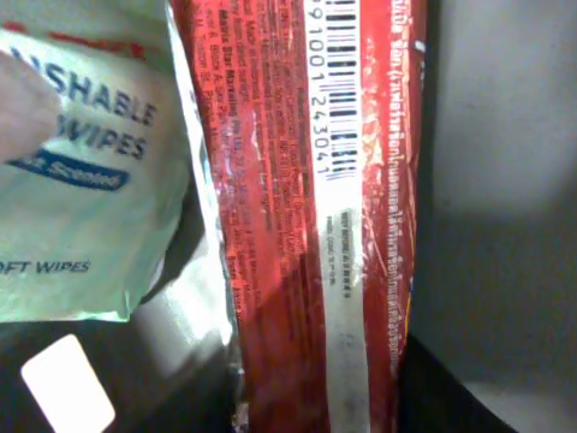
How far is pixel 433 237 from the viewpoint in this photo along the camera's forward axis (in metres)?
0.084

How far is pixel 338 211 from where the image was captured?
0.063m

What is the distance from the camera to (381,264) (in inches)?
2.61

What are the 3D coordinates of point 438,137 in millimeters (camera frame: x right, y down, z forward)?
(31, -16, 77)

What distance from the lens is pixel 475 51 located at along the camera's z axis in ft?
0.232

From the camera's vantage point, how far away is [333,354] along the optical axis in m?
0.071

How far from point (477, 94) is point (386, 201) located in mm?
30

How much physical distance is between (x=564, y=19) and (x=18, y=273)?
0.103m

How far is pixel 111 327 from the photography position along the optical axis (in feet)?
0.332

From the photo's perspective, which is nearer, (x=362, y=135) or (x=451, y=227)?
(x=362, y=135)

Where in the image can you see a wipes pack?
(55, 205)

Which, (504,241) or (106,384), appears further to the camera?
(106,384)

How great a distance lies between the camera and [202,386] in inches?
2.67

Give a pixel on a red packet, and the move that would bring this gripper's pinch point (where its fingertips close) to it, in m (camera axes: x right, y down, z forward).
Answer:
(319,242), offset (-0.002, -0.030, -0.030)

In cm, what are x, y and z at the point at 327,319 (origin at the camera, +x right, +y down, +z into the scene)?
(0.7, 1.8, 6.8)

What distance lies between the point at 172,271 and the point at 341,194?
56 mm

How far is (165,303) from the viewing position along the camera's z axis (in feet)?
0.338

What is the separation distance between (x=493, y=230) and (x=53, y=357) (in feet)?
0.336
